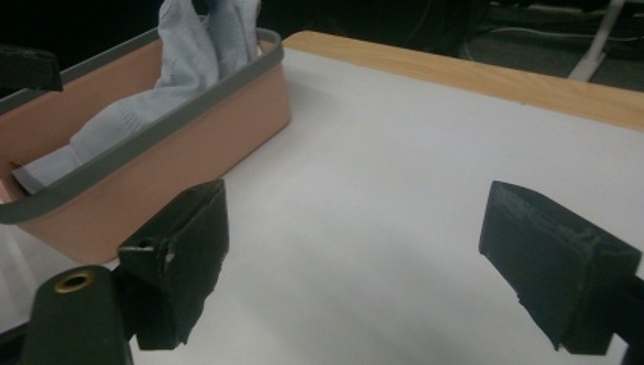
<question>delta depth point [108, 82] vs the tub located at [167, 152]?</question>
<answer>It's 11 cm farther away.</answer>
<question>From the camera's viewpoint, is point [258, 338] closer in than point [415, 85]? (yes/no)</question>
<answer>Yes</answer>
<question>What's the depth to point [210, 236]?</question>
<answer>It's roughly 8 cm from the lens.</answer>
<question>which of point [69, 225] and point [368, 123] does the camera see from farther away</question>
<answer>It's point [368, 123].</answer>
